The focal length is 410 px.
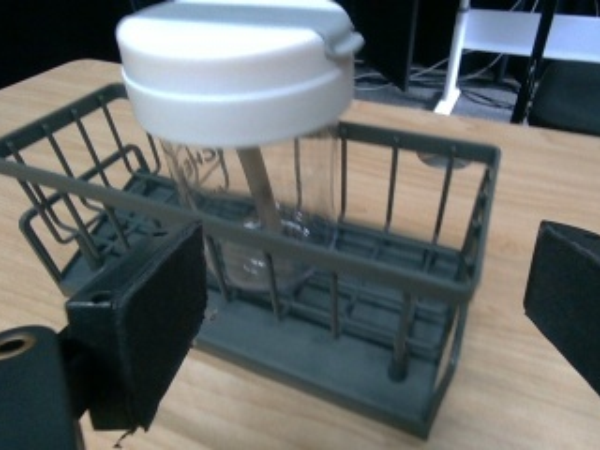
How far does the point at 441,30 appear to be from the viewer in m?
1.931

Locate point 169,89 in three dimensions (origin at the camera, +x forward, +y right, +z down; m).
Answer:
(0.127, -0.040, -0.042)

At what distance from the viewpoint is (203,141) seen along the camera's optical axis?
0.433ft

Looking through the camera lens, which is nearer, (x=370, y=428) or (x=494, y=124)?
(x=370, y=428)

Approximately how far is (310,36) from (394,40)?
1.564m

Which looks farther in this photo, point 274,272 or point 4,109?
point 4,109

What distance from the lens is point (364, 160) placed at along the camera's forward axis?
1.202 feet

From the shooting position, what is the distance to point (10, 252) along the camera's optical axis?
30.2cm

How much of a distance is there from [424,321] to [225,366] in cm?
10.8

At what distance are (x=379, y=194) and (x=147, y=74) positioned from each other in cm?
23.0

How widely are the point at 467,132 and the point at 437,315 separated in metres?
0.261

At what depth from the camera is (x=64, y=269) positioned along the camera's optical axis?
0.885ft

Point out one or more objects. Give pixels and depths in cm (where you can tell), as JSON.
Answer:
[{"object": "white lid", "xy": [235, 64], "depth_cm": 11.9}, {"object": "clear jar", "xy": [248, 216]}, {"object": "wire basket", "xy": [454, 282]}]

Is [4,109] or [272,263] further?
[4,109]

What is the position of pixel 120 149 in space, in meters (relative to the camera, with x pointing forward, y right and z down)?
(0.273, -0.117, -0.050)

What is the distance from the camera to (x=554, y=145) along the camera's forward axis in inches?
14.58

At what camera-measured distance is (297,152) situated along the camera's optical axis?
142mm

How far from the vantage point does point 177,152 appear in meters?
0.146
